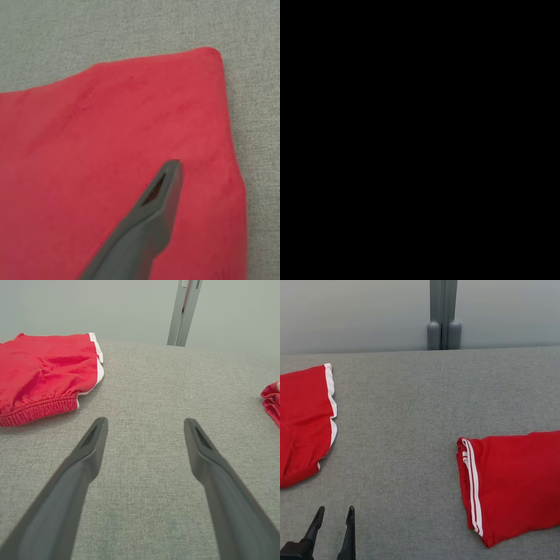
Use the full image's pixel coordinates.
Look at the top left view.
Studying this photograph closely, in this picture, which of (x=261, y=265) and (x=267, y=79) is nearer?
(x=261, y=265)

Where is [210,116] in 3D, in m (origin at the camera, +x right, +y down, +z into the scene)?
(0.037, -0.013, 0.153)

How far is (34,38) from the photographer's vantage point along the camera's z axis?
271 millimetres

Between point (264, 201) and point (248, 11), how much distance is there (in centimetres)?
13.6

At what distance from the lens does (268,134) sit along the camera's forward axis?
5.97 inches

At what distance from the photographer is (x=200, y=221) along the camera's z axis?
13.4cm

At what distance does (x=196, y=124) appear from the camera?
15.4 centimetres

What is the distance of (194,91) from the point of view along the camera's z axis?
0.16m

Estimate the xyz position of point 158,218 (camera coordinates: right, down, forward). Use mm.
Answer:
(5, 23, 84)

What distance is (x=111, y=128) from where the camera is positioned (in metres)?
0.17

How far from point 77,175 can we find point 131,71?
67mm

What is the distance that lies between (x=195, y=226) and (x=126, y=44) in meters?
0.15

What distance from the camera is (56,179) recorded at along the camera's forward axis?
174mm

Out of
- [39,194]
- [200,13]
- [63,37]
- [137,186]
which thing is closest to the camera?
[137,186]

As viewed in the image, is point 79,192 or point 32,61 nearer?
point 79,192

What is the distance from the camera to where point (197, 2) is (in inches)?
8.46

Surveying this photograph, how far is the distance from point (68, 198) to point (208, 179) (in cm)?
7.5

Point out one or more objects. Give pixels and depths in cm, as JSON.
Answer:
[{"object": "red cloth", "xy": [59, 196], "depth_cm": 17.1}]
